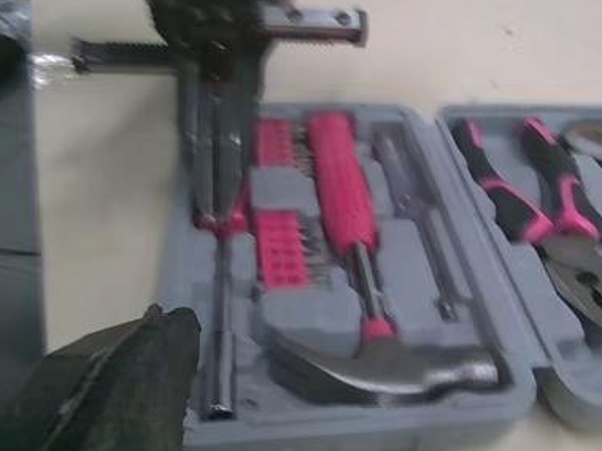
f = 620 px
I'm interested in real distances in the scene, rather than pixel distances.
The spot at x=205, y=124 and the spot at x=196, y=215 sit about 0.036 m from each other.
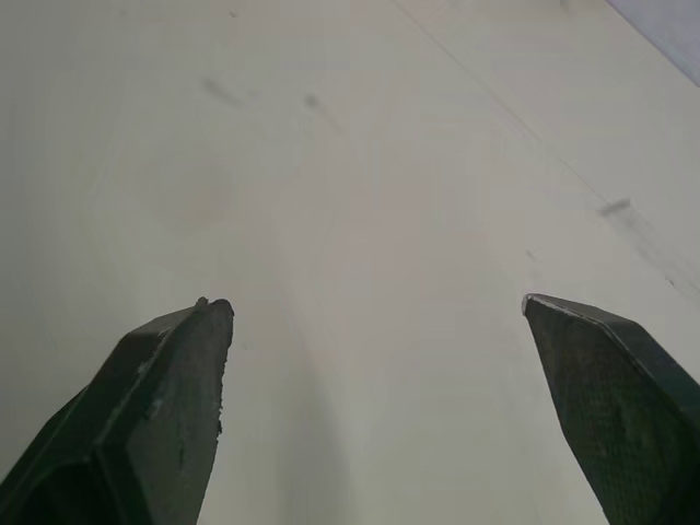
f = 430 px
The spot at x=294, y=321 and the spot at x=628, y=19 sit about 0.644 m from each other.
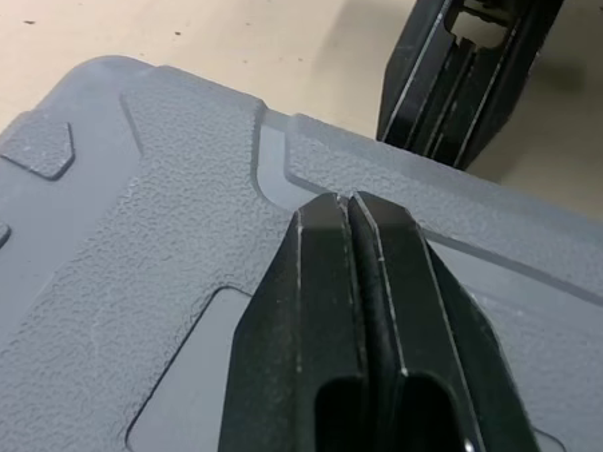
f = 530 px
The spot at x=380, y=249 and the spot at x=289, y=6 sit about 0.148 m from each other.
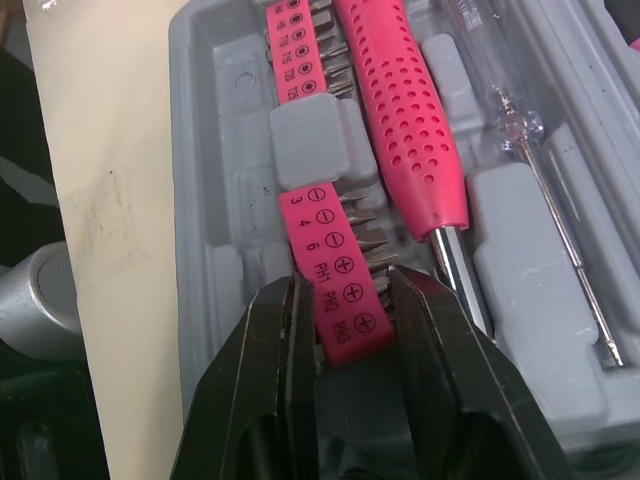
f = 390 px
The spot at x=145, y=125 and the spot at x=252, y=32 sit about 0.057 m from each other.
